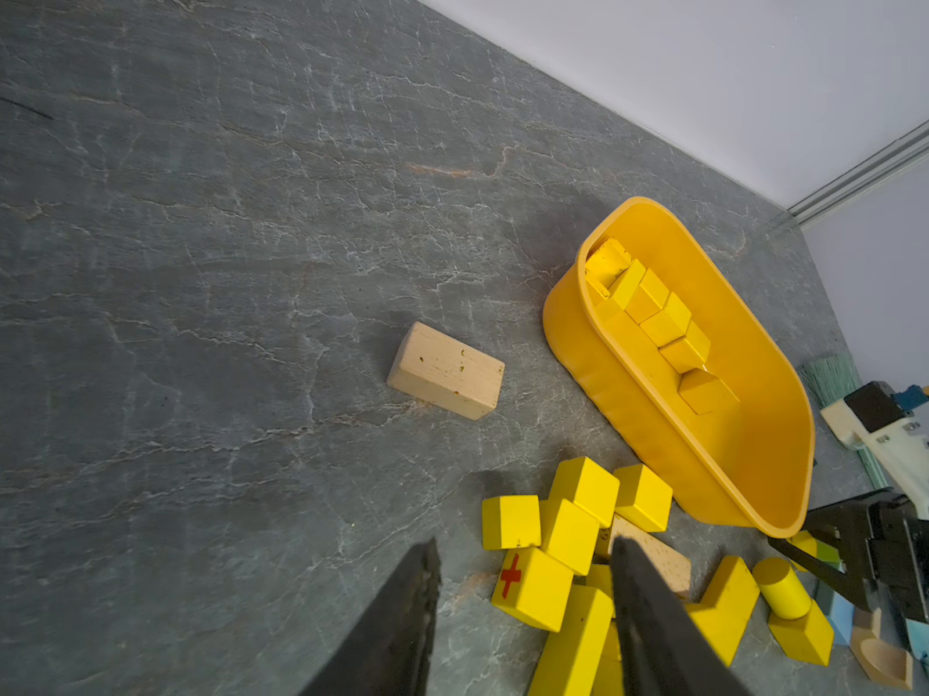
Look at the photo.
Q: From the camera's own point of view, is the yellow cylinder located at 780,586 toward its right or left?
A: right
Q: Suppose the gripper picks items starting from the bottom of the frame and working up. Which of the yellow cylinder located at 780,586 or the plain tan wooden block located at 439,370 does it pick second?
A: the plain tan wooden block
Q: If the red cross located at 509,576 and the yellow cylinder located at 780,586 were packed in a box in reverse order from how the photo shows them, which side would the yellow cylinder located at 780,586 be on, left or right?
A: left
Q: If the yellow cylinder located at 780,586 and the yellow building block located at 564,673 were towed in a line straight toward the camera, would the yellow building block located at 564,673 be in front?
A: yes
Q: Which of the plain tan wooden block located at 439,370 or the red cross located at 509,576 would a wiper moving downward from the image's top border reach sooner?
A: the plain tan wooden block
